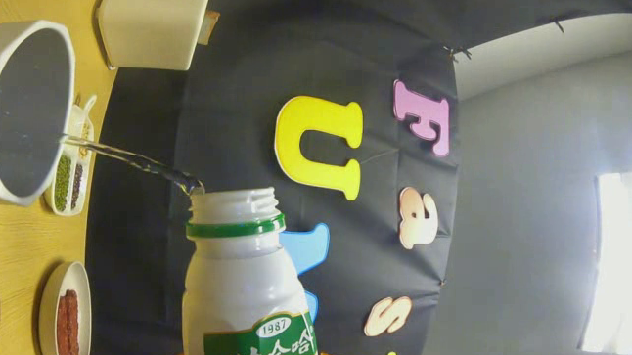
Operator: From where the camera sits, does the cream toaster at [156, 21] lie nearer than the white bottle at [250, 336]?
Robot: no
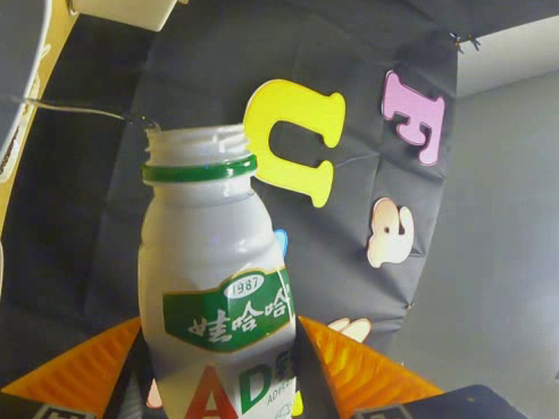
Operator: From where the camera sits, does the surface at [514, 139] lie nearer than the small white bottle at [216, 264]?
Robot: no
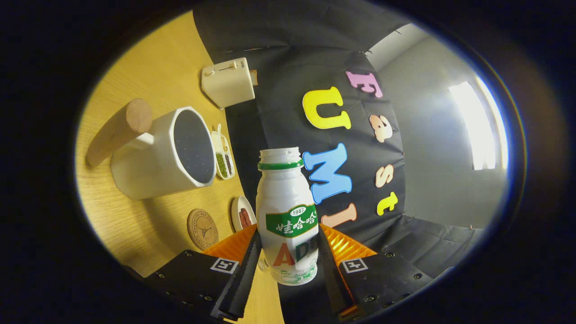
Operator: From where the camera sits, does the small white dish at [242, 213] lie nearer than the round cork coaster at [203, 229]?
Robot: no
